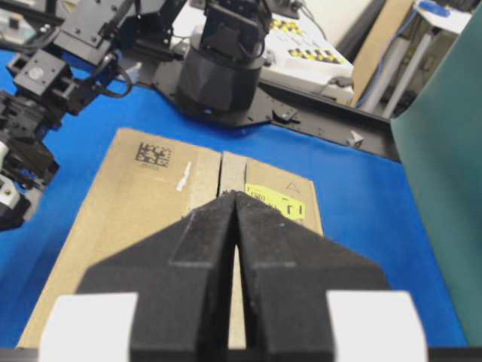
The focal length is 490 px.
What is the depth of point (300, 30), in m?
1.43
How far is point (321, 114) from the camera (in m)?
0.94
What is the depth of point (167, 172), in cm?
43.7
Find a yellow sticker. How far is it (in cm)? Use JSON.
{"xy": [294, 209], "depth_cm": 45.7}
